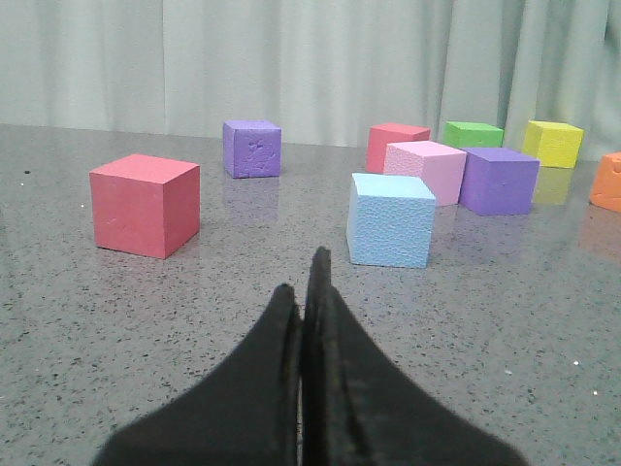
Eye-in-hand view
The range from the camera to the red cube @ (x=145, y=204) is 35.0 cm.
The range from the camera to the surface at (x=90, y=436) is 20.5 cm.
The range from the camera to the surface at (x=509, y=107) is 76.5 cm.
